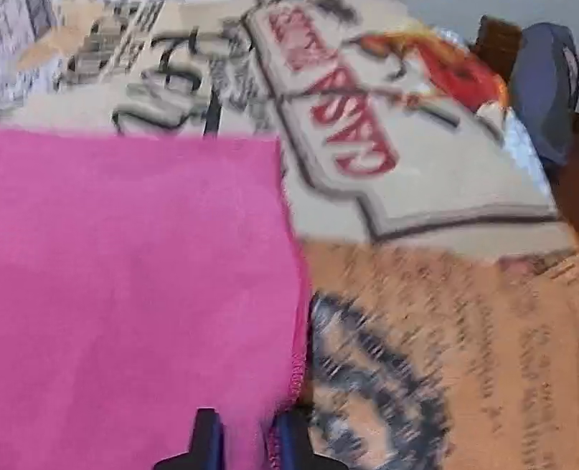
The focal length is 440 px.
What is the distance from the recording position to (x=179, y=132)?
0.254 m

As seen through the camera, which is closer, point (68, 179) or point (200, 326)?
point (200, 326)

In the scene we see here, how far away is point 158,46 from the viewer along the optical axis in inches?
15.36

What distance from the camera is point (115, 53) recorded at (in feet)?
1.277

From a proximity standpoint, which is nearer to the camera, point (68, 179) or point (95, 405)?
point (95, 405)

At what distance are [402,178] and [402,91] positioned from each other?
0.266 feet

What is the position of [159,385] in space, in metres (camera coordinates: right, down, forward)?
(-0.040, 0.045, 0.125)

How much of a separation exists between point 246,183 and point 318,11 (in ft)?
0.838

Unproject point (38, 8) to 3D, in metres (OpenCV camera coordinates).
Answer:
(-0.281, -0.286, 0.415)

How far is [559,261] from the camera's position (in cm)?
20.8

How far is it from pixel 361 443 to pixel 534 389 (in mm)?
78

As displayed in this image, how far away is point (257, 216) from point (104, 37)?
0.339 metres

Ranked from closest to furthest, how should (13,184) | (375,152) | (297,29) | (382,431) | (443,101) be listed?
(382,431) → (13,184) → (375,152) → (443,101) → (297,29)

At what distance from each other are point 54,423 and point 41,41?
0.437m

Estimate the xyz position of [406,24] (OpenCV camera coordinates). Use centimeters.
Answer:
(11.0, -19.8, 36.8)

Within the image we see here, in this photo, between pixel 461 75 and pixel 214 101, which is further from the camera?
pixel 461 75

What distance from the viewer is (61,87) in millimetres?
354

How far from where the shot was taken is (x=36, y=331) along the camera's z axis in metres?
0.128

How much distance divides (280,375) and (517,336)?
106mm

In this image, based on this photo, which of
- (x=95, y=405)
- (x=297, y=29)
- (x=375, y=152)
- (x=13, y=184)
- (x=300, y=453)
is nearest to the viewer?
(x=300, y=453)

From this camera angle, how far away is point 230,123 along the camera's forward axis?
266 mm

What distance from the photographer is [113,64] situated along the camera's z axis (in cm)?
37.9

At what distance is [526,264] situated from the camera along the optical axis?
202 mm
